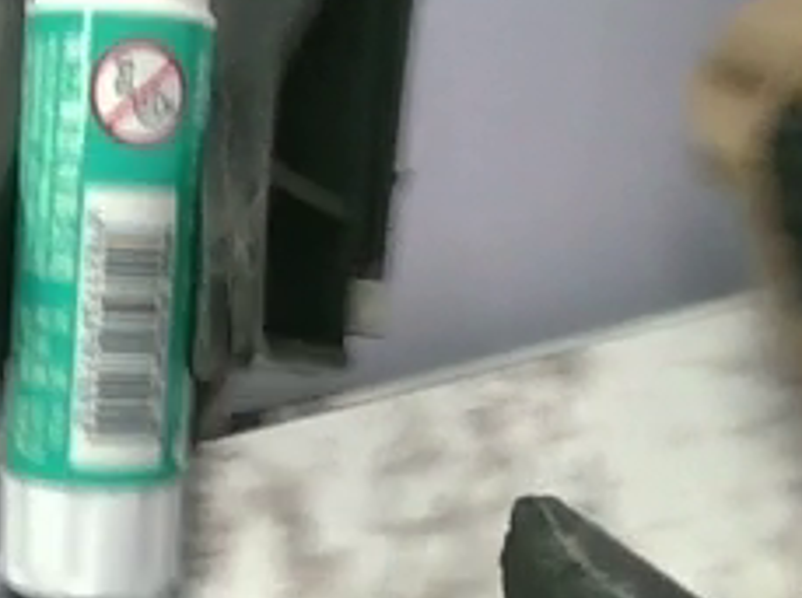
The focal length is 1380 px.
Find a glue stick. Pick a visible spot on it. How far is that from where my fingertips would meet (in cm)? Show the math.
Where the fingertips would meet: pixel (187, 529), depth ≈ 14.9 cm
Glue stick: pixel (117, 50), depth ≈ 13.3 cm
Ahead = object depth - fingertip depth = 13.3 - 14.9 = -1.6 cm
Right of the fingertips ≈ -0.6 cm
Down from the fingertips ≈ -4.8 cm
Distance = √(ahead² + right² + down²) = √((-1.6)² + (-0.6)² + (-4.8)²) = 5.1 cm
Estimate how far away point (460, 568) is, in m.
0.713
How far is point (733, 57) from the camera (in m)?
0.591
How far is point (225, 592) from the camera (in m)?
0.761
